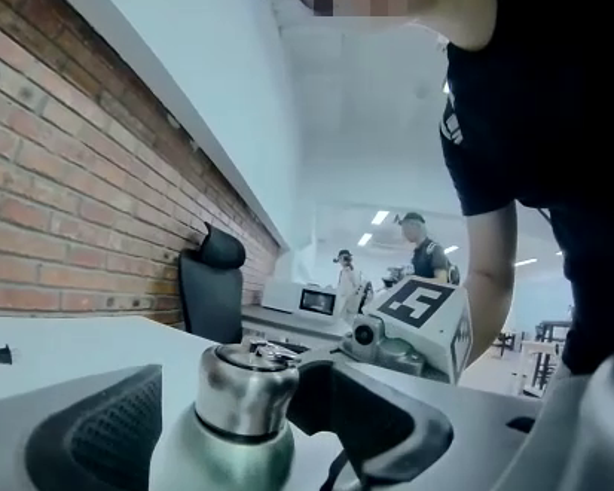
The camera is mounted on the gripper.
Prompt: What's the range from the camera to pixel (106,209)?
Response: That's 448 mm.

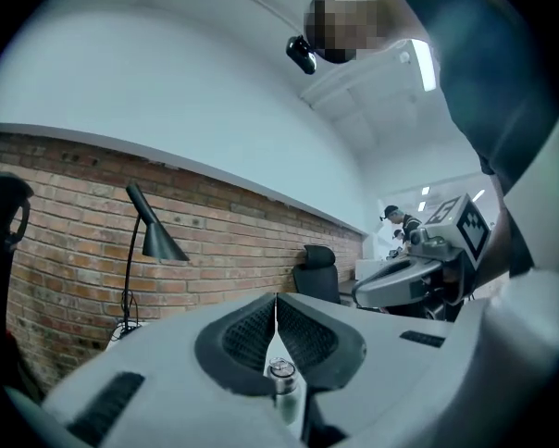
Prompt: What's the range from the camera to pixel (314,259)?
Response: That's 984 mm.

